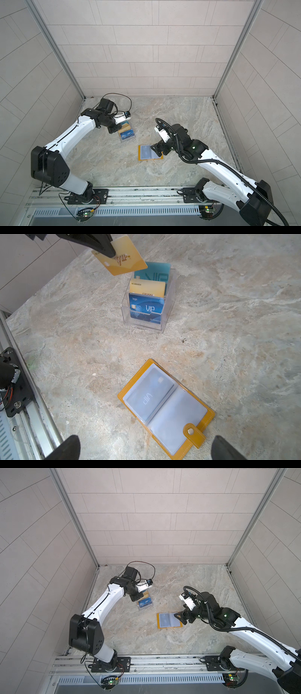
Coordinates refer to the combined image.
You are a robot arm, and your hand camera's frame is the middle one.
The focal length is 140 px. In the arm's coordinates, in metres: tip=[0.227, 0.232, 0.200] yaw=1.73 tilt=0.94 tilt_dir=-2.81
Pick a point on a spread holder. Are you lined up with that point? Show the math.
Spread holder: at (178, 457)
Where the gripper would land, going straight down: (165, 438)
Offset right in the picture: about 0.020 m
Offset up in the picture: about -0.026 m
Picture right, in the arm's axes = (cos(yaw), sin(yaw)) = (cos(1.73), sin(1.73)) = (-0.159, 0.987)
Picture up, in the arm's axes = (-sin(yaw), cos(yaw)) = (-0.987, -0.159)
Move = offset right * picture right + offset up * picture up = 0.020 * (-0.159, 0.987) + (-0.026) * (-0.987, -0.159) = (0.022, 0.024) m
Goal = tip + move = (0.227, 0.232) + (0.022, 0.024) = (0.249, 0.256) m
Distance to move = sqrt(0.022^2 + 0.024^2) = 0.033 m
Lined up (within 0.02 m)? 0.033 >= 0.02, so no
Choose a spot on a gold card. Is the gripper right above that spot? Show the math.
Gold card: at (124, 258)
Where the gripper would land, going straight down: (165, 438)
Offset right in the picture: about -0.033 m
Offset up in the picture: about 0.247 m
Picture right, in the arm's axes = (cos(yaw), sin(yaw)) = (cos(1.73), sin(1.73)) = (-0.159, 0.987)
Picture up, in the arm's axes = (-sin(yaw), cos(yaw)) = (-0.987, -0.159)
Move = offset right * picture right + offset up * picture up = -0.033 * (-0.159, 0.987) + 0.247 * (-0.987, -0.159) = (-0.239, -0.072) m
Goal = tip + move = (0.227, 0.232) + (-0.239, -0.072) = (-0.012, 0.160) m
Distance to move = sqrt((-0.239)^2 + (-0.072)^2) = 0.250 m
Lined up (within 0.02 m)? 0.250 >= 0.02, so no
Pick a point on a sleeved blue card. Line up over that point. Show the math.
Sleeved blue card: at (148, 396)
Where the gripper would land, going straight down: (165, 438)
Offset right in the picture: about -0.028 m
Offset up in the picture: about 0.069 m
Picture right, in the arm's axes = (cos(yaw), sin(yaw)) = (cos(1.73), sin(1.73)) = (-0.159, 0.987)
Picture up, in the arm's axes = (-sin(yaw), cos(yaw)) = (-0.987, -0.159)
Move = offset right * picture right + offset up * picture up = -0.028 * (-0.159, 0.987) + 0.069 * (-0.987, -0.159) = (-0.064, -0.039) m
Goal = tip + move = (0.227, 0.232) + (-0.064, -0.039) = (0.163, 0.193) m
Distance to move = sqrt((-0.064)^2 + (-0.039)^2) = 0.075 m
Already lined up (within 0.02 m)? 0.075 >= 0.02, so no
